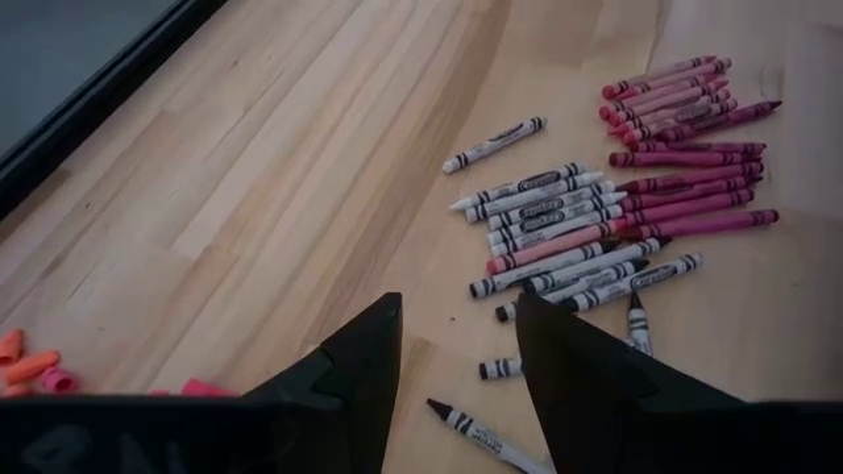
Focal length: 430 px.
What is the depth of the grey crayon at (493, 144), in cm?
30.9
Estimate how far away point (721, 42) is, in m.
0.328
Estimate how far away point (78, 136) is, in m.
0.322
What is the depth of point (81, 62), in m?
0.349
